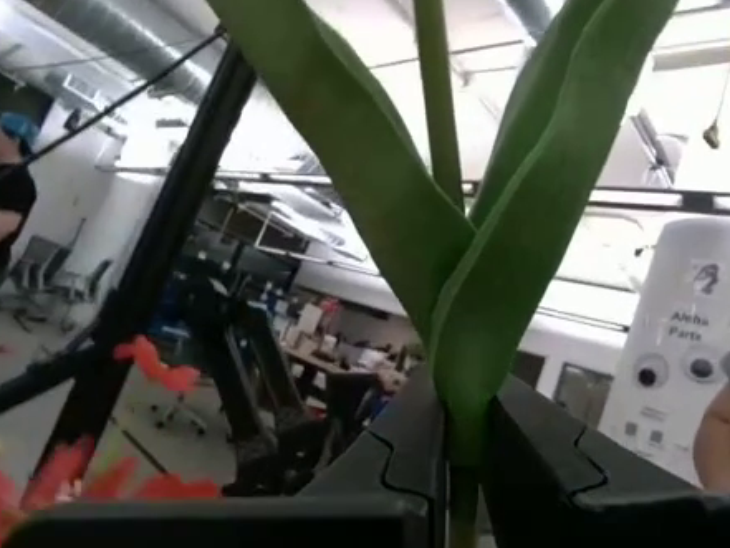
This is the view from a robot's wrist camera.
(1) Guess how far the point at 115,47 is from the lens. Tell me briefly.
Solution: From where the picture was taken, the point at 115,47 is about 3.77 meters away.
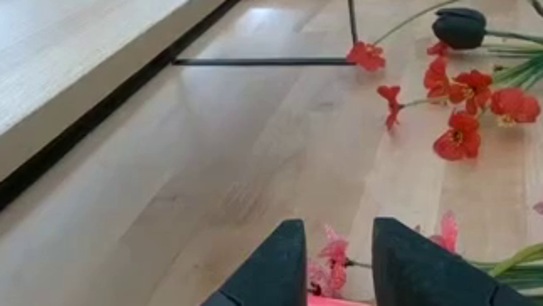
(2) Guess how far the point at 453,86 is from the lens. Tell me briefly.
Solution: From where the picture was taken, the point at 453,86 is about 0.39 meters away.
